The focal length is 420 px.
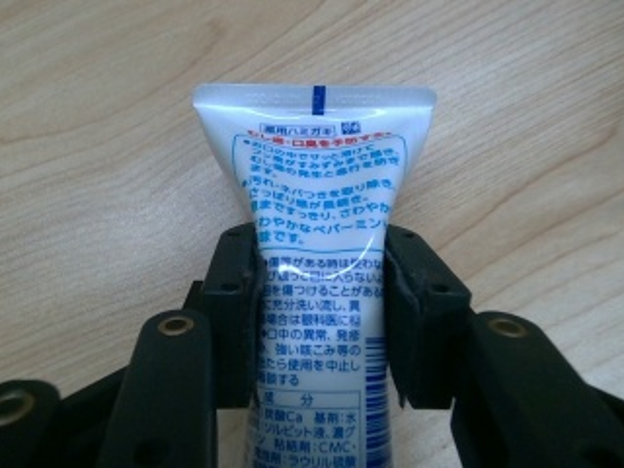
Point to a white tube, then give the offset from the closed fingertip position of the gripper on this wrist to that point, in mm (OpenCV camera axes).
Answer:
[311,242], offset (0, -6, -27)

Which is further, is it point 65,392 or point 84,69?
point 84,69

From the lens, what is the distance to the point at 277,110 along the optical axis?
90mm

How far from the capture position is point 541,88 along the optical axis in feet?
0.462

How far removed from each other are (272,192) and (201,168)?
0.052m

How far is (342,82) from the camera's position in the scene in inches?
5.51

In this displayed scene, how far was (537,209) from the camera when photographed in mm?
132

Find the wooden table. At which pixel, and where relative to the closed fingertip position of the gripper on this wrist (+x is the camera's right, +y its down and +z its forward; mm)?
[8,147], offset (-101, -37, 19)

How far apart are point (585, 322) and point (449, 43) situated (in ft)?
0.312

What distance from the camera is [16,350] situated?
11.9cm

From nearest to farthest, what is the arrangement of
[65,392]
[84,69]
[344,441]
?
[344,441] → [65,392] → [84,69]

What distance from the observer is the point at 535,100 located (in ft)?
0.459

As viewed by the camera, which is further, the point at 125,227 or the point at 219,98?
the point at 125,227

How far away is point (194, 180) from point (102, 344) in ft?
0.185

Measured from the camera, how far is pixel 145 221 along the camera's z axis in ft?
0.420

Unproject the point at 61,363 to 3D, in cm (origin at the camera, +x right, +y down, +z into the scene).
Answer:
(-7.4, 3.8, 11.8)

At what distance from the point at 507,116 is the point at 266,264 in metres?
0.098

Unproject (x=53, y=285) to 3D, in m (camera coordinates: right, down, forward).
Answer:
(-0.079, 0.016, 0.123)

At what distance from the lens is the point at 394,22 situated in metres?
0.145
